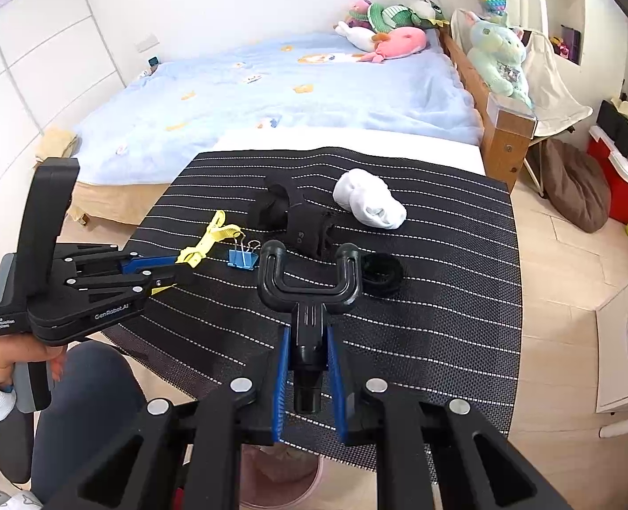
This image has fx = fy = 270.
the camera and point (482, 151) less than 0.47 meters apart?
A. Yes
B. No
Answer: A
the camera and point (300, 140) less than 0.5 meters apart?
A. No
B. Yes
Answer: B
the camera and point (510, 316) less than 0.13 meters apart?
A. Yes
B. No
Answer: B
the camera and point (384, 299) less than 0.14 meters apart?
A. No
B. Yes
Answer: A
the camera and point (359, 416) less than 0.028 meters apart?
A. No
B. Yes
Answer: A
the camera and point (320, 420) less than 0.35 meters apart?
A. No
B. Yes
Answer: B
